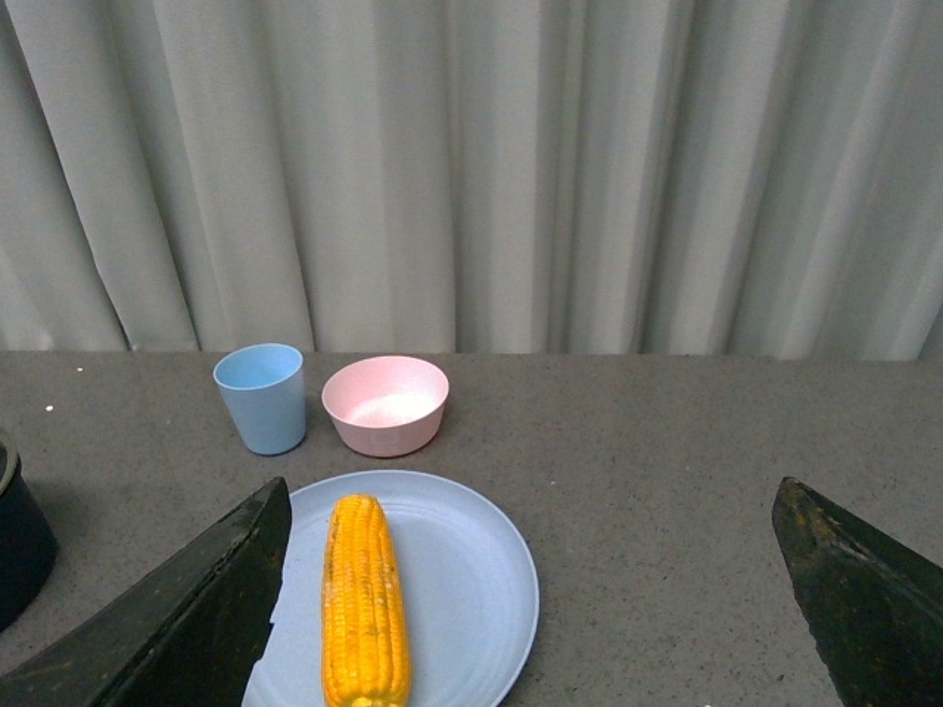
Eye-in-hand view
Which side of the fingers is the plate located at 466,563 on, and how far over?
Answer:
My estimate is 1.3 cm to the left.
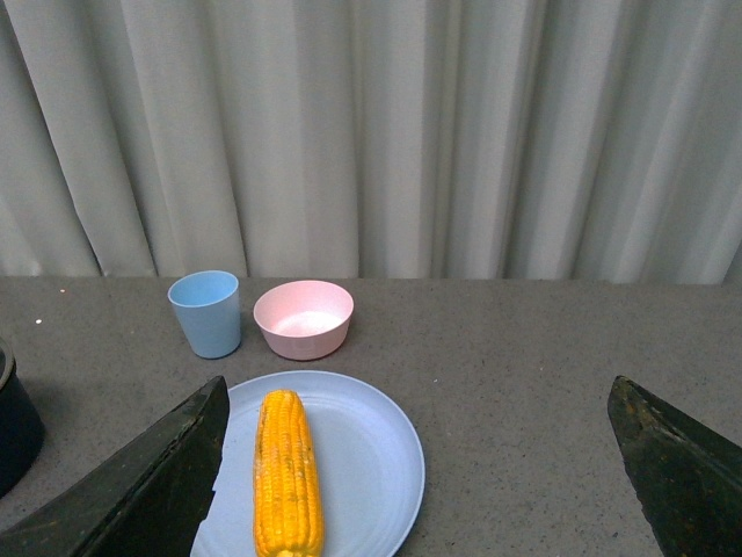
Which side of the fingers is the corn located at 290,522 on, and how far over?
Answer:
My estimate is 6.4 cm to the left.
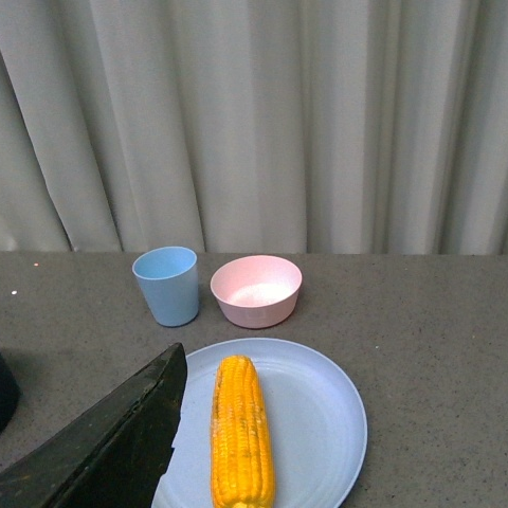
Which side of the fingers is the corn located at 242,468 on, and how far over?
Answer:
My estimate is 6.5 cm to the left.
